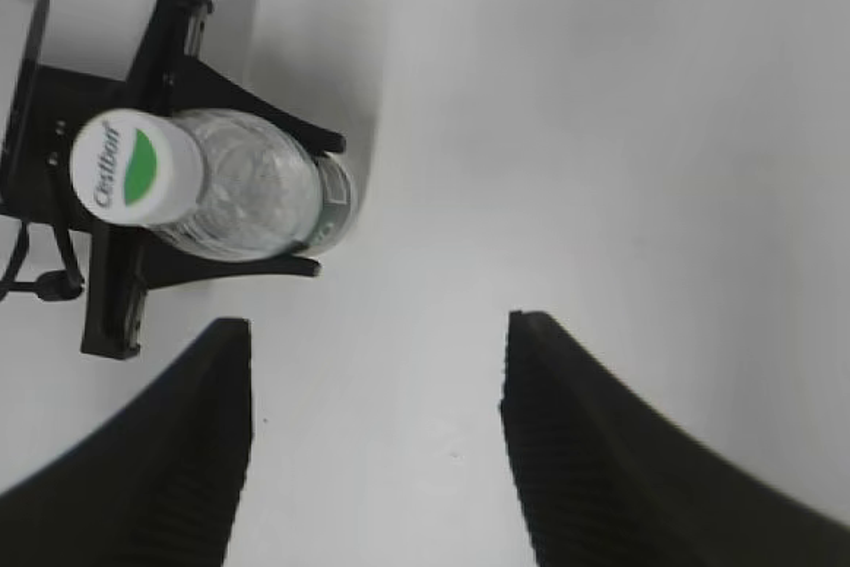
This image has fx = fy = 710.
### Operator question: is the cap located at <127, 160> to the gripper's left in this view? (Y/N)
Y.

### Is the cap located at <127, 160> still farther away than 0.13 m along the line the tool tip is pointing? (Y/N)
N.

